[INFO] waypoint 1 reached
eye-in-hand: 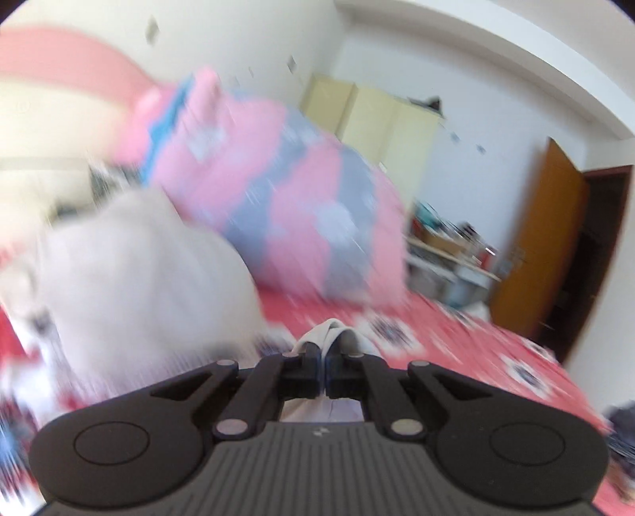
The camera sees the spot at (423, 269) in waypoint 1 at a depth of 80 inches.
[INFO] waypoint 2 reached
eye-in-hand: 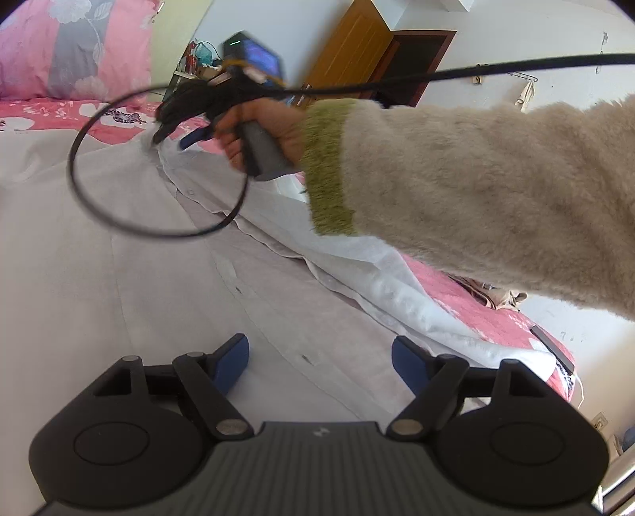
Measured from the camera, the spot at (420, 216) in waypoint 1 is 90 inches away.
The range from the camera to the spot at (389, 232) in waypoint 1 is 34 inches.
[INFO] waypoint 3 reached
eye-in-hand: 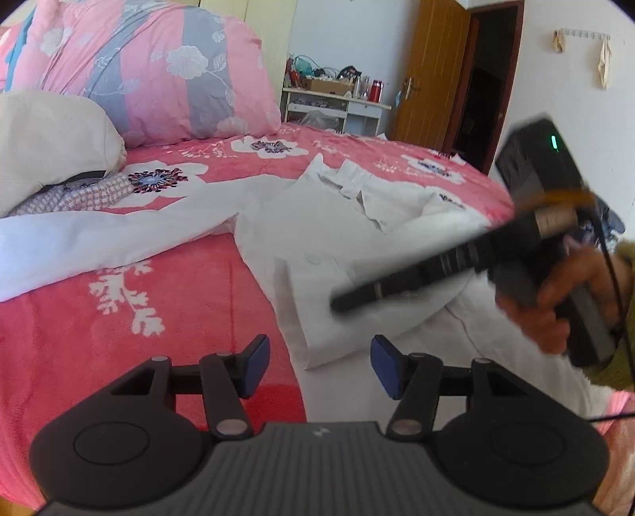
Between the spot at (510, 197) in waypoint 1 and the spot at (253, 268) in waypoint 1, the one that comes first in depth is the spot at (253, 268) in waypoint 1.
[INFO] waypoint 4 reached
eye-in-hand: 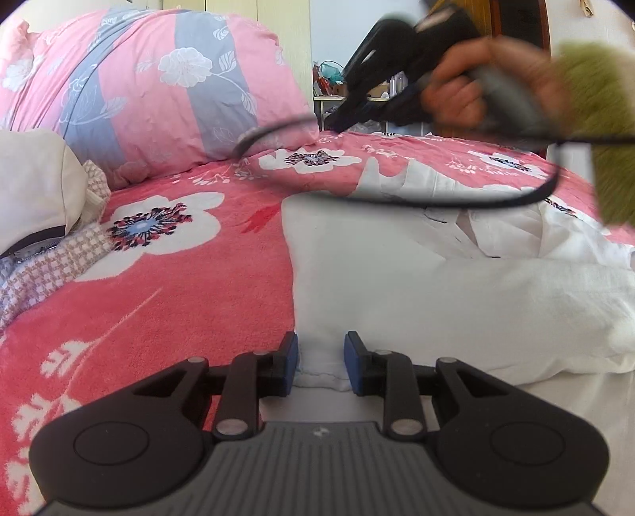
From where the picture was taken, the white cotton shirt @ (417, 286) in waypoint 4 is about 7 inches away.
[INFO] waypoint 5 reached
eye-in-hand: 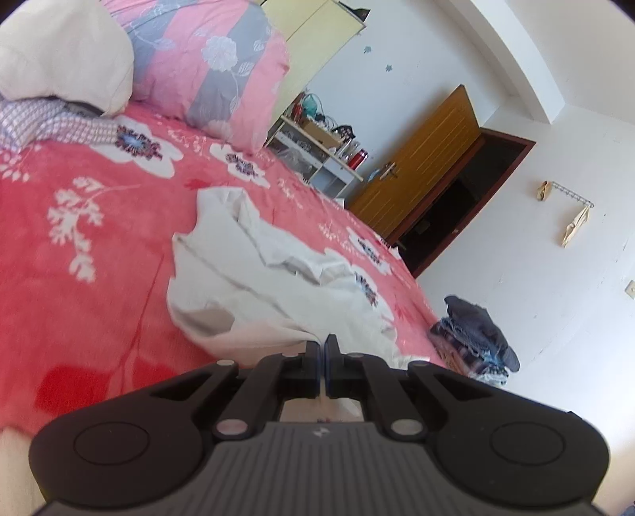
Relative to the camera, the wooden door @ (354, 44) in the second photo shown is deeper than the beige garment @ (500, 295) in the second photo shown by 56 inches.
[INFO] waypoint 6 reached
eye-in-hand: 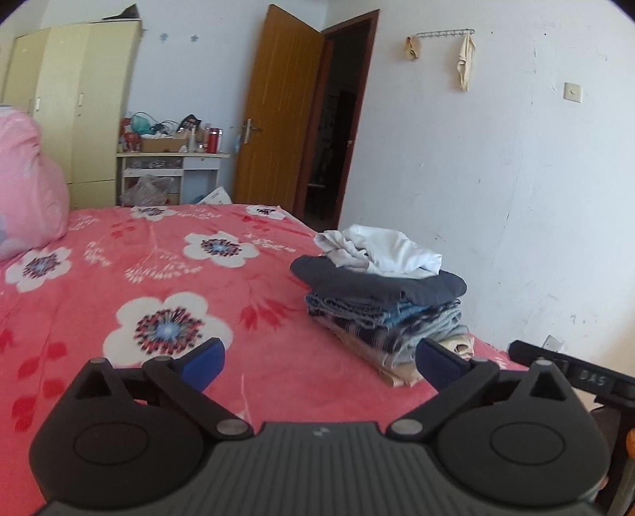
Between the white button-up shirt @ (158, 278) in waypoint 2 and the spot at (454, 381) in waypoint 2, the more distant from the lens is the white button-up shirt @ (158, 278) in waypoint 2.
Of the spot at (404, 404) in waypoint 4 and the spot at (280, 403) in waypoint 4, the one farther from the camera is the spot at (280, 403) in waypoint 4.
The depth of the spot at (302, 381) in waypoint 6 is 17 inches.
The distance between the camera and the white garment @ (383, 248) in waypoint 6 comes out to 22 inches.
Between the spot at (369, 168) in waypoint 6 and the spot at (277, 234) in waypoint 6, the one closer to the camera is the spot at (277, 234) in waypoint 6.
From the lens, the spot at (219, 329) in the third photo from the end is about 7 inches away.
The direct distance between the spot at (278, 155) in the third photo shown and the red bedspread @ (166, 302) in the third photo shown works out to 23 inches.
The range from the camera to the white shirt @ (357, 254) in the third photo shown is 13 inches.
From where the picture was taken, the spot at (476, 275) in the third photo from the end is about 7 inches away.
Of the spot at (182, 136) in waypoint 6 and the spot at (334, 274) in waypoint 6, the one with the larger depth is the spot at (182, 136) in waypoint 6.
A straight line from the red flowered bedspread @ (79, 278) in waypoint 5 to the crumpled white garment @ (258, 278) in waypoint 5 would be 10 inches long.
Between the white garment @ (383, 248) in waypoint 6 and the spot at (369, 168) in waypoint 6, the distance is 59 inches.
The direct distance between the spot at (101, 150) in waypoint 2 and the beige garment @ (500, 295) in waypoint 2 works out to 28 inches.
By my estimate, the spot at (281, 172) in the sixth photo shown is 99 inches from the camera.
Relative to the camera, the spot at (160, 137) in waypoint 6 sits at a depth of 68 inches.
